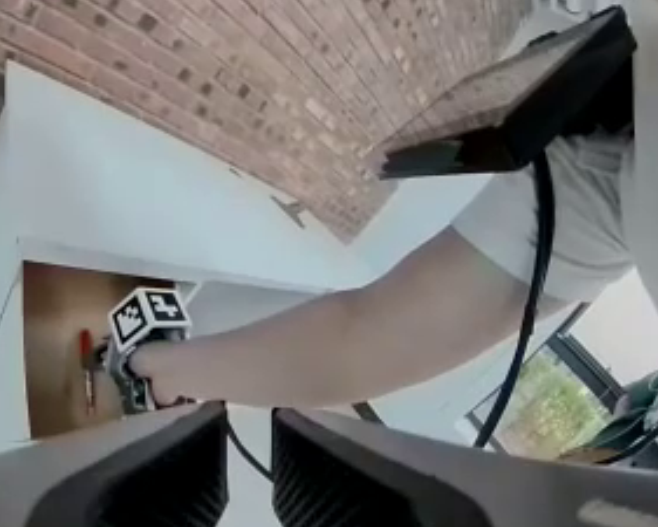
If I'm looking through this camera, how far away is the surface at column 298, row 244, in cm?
101.9 cm
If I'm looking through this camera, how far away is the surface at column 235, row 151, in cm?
118.7 cm
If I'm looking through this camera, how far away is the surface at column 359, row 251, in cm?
233.0 cm
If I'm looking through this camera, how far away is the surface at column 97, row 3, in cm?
57.6 cm
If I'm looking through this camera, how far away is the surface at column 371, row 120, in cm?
160.3 cm
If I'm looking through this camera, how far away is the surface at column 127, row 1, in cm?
62.0 cm
